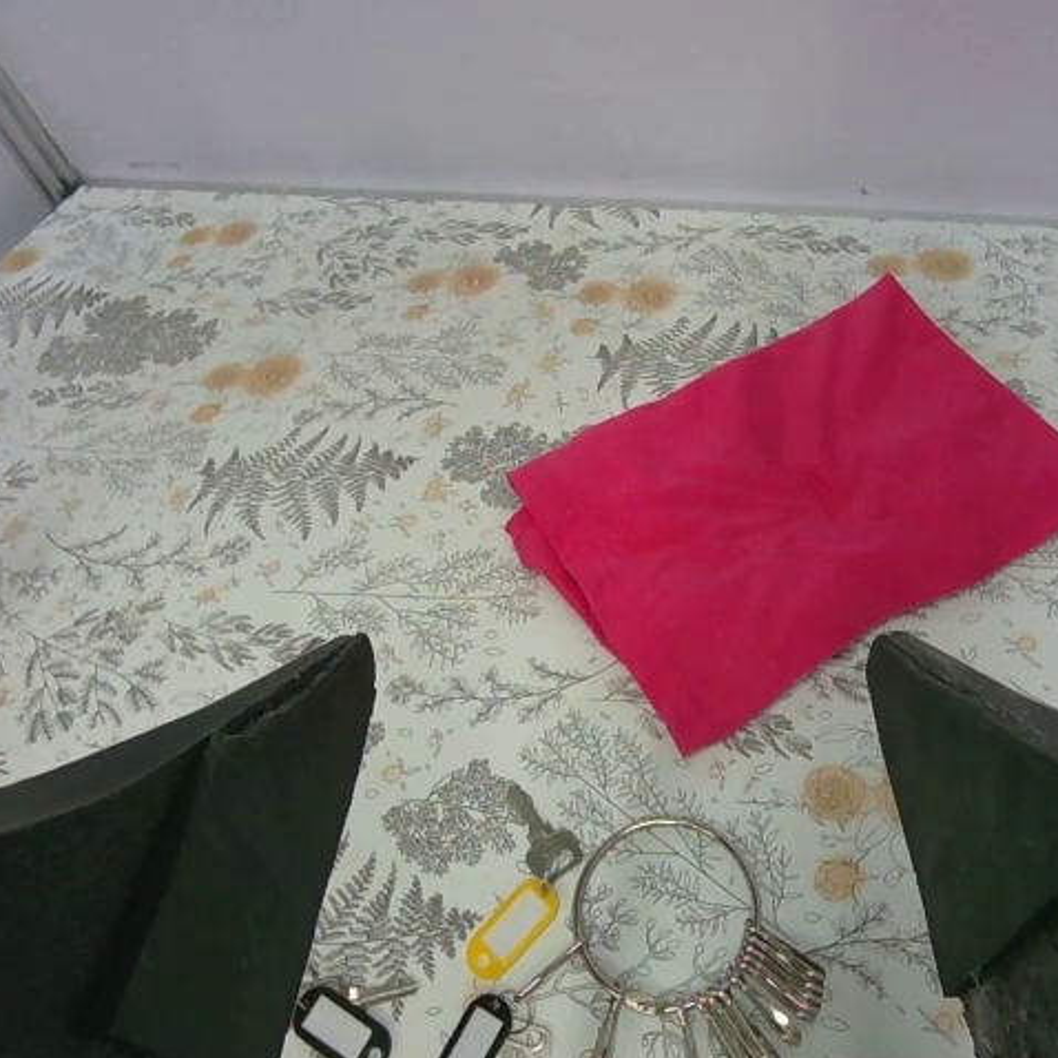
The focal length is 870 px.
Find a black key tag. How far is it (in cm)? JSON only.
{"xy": [337, 1028], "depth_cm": 37.0}
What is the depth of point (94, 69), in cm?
79.3
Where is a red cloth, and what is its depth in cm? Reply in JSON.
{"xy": [848, 474], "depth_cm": 49.5}
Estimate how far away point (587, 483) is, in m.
0.509
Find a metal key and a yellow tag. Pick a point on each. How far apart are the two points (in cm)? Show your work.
Metal key: at (554, 853), depth ≈ 40.7 cm
Yellow tag: at (523, 917), depth ≈ 38.9 cm
Offset in the image plane ≈ 2.6 cm
Depth offset = 40.7 − 38.9 = 1.8 cm
Distance = √(offset in the image plane² + depth offset²) = √(2.6² + 1.8²) = 3.2 cm
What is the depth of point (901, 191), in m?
0.681
